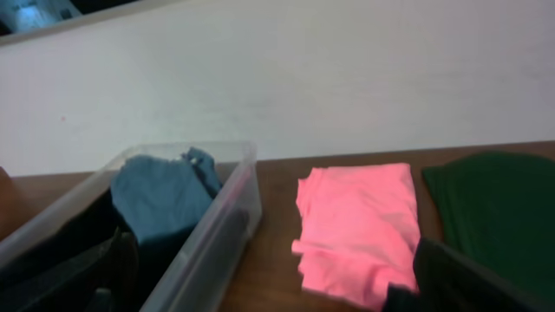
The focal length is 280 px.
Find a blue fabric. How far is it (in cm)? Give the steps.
Location: (160, 194)
Opposite edges: (116, 207), (216, 175)
Size in pixels = √((216 - 116)² + (207 - 175)²) = 105 px
True size ≈ 14.2 cm
Depth = focal length · true size / size in pixels = 280 · 14.2 / 105 = 37.9 cm
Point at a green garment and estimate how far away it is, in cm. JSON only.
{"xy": [492, 189], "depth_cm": 37.8}
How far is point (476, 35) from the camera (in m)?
0.46
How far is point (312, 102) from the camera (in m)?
0.57
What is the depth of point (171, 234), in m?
0.36
